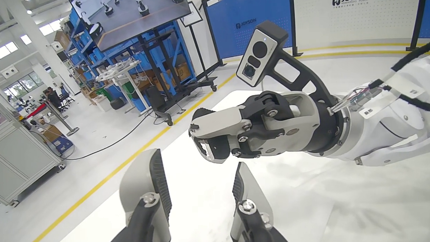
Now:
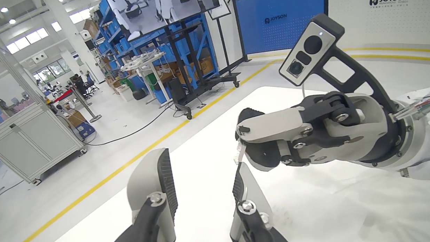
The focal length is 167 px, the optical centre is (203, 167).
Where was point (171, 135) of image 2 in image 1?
[153, 142]
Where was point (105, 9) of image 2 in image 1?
[76, 20]
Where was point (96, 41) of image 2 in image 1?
[68, 52]
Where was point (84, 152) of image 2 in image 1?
[63, 167]
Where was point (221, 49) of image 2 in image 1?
[196, 55]
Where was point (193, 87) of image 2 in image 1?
[172, 93]
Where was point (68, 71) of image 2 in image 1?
[41, 85]
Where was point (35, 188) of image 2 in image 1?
[13, 210]
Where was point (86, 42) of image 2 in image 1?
[58, 53]
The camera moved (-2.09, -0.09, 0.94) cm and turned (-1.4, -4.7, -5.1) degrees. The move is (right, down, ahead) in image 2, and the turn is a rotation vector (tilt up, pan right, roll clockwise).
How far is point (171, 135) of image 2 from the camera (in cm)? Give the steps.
In image 1: (153, 142)
Lens distortion: small
Without the rotation = (153, 142) rotated by (1.4, 4.7, 5.1) degrees = (170, 135)
Parallax in x = 170 - 171 = -1 px, too small to triangulate
Estimated depth ≈ 204.5 cm
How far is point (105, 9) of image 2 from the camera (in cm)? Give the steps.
In image 1: (76, 20)
Lens distortion: too large to triangulate
Estimated depth ≈ 273.4 cm
